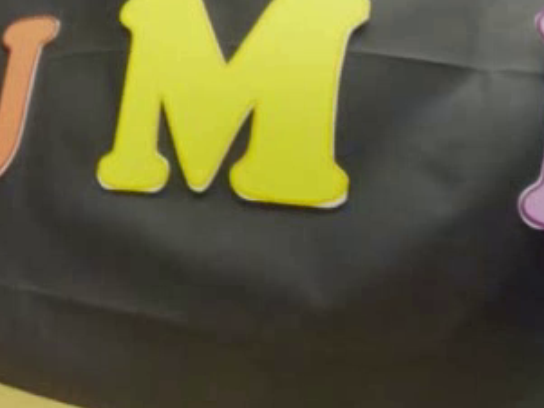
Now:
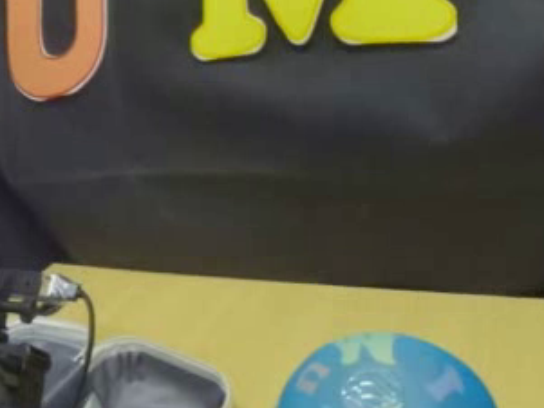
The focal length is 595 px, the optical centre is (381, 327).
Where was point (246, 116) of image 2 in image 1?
[138, 253]
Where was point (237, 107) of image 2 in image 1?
[131, 242]
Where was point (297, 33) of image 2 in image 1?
[197, 180]
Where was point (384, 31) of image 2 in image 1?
[277, 192]
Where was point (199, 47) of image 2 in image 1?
[105, 175]
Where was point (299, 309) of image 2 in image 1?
out of view
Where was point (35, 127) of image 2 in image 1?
out of view
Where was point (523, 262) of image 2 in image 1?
out of view
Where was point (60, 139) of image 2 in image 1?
out of view
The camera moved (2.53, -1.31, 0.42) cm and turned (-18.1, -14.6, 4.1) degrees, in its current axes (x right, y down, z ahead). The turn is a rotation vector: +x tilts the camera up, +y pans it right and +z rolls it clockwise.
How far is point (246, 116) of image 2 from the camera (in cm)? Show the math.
Match in image 1: (138, 253)
Lens distortion: too large to triangulate
Depth ≈ 70.7 cm
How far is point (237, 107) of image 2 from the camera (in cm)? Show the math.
Match in image 1: (131, 242)
Lens distortion: too large to triangulate
Depth ≈ 69.9 cm
